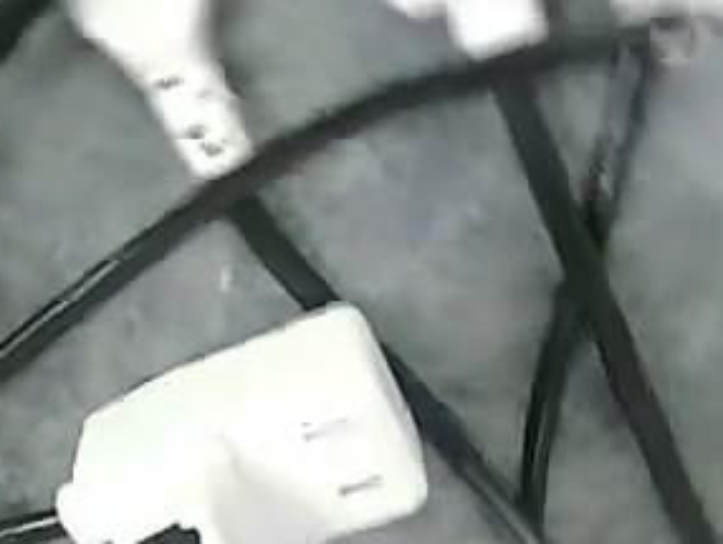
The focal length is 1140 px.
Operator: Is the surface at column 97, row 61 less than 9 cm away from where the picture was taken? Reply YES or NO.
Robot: NO
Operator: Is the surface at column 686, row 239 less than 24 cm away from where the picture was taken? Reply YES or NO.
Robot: YES
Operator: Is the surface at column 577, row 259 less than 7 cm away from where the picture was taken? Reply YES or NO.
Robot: NO
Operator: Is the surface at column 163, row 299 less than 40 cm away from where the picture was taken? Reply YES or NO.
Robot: YES
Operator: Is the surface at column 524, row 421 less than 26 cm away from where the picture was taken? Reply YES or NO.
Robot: YES
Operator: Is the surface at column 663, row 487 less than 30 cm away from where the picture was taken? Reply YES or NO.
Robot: YES
